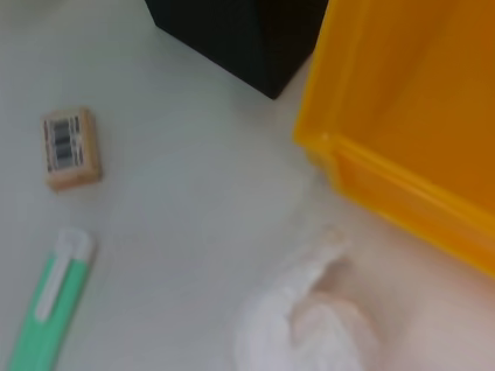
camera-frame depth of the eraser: 0.303 meters
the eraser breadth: 0.022 meters
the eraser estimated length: 0.033 meters
